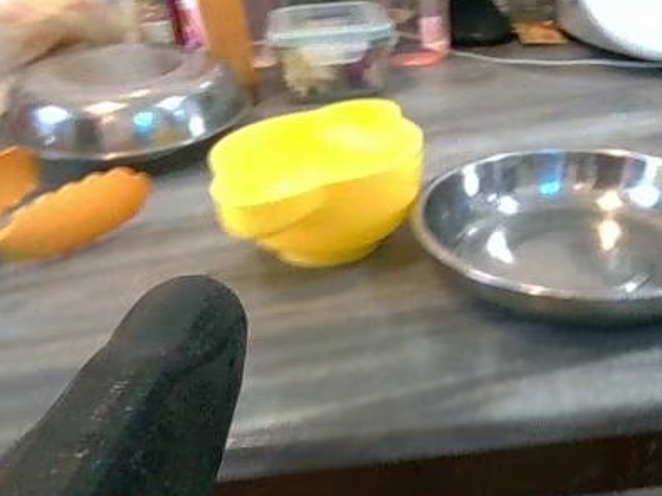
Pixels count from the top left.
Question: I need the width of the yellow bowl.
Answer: 103 mm.

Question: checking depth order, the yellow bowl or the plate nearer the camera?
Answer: The yellow bowl.

